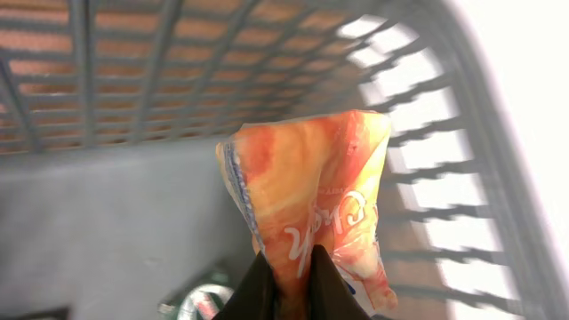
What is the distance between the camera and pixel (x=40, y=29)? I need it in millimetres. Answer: 128
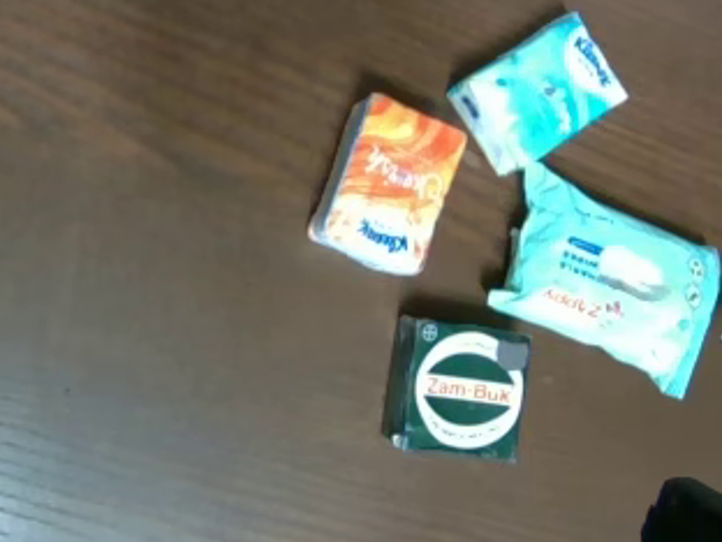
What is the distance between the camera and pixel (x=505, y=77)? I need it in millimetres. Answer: 375
